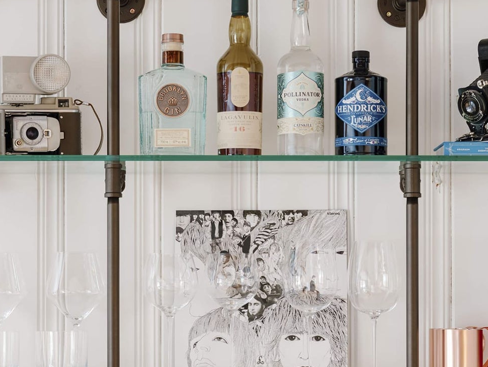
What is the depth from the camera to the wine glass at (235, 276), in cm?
185.1
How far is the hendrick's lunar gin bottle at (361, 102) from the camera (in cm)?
183.1
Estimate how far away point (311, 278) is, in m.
1.85
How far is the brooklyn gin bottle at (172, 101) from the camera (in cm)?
184.4
